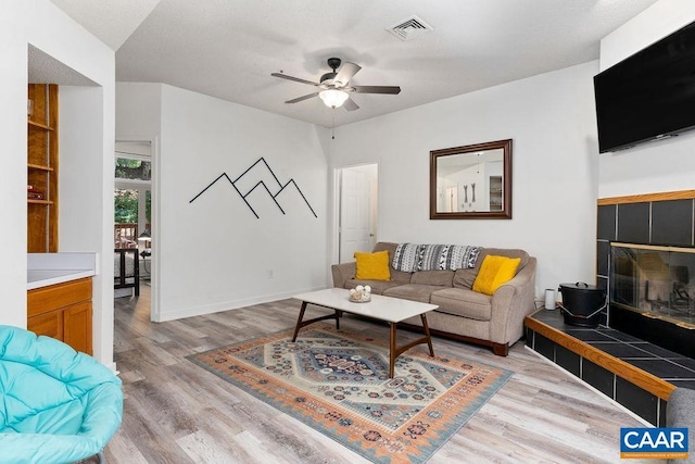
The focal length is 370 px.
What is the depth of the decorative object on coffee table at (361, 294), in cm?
332.4
